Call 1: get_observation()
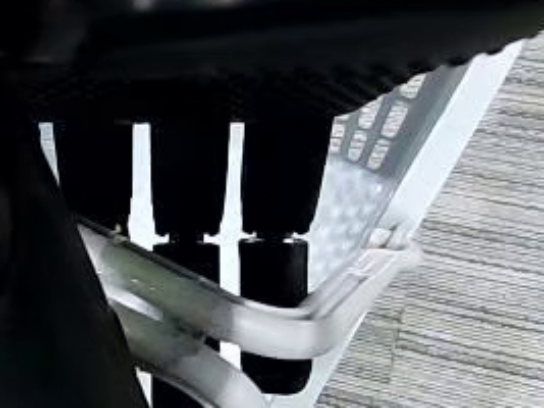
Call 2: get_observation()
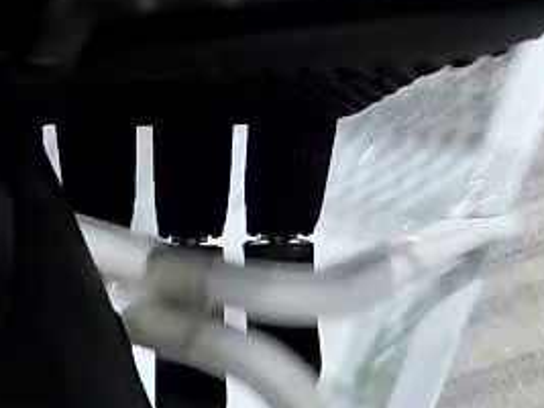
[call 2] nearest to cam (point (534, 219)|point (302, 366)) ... point (302, 366)
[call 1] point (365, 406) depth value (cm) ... 60.5
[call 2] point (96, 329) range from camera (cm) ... 6.4
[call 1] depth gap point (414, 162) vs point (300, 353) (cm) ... 12.4
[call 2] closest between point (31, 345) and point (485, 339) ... point (31, 345)
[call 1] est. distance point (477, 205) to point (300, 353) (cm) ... 62.3
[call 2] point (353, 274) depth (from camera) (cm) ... 12.3
